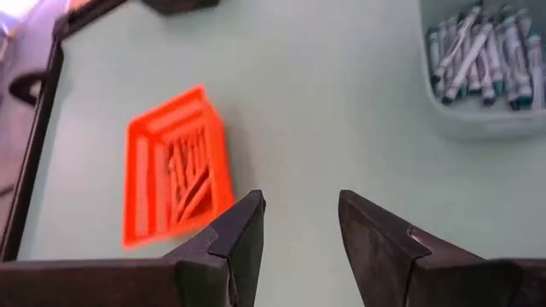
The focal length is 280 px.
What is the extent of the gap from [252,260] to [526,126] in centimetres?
22.5

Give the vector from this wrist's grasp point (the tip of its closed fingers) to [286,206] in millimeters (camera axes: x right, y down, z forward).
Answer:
(0, 31, 164)

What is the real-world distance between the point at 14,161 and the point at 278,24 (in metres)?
0.548

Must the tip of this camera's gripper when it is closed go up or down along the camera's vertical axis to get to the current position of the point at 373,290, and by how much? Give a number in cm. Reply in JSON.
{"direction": "down", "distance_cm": 1.9}

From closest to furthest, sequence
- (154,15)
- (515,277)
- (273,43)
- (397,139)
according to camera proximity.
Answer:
(515,277), (397,139), (273,43), (154,15)

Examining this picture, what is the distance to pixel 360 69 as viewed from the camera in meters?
0.299

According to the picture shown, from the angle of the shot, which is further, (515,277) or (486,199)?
(486,199)

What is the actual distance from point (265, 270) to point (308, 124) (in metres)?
0.154

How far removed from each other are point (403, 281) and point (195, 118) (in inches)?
11.58

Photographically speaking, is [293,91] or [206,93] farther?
[206,93]

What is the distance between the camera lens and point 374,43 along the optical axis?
0.305 metres

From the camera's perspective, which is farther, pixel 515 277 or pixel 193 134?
pixel 193 134

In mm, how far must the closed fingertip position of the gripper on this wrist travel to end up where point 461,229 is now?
167

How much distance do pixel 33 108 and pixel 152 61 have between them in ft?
1.009

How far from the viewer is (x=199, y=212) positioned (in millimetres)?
299

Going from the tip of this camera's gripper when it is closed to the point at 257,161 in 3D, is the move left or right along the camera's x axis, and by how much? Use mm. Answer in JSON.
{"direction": "left", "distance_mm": 31}

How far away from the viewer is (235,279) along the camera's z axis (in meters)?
0.064

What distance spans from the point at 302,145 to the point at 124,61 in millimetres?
429

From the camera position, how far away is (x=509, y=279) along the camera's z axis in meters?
0.036

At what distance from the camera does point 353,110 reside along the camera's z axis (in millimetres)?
284

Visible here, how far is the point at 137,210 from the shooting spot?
11.91 inches

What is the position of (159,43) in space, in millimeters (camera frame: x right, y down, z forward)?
(-210, -205, 499)

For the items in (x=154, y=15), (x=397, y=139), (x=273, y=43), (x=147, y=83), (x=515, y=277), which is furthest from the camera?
(x=154, y=15)

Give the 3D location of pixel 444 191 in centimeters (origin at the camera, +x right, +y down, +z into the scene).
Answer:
(13.7, 2.9, 22.1)

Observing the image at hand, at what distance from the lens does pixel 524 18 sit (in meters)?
0.232

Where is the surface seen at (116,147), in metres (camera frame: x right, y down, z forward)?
(-0.249, -0.013, 0.429)

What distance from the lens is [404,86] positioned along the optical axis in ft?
0.885
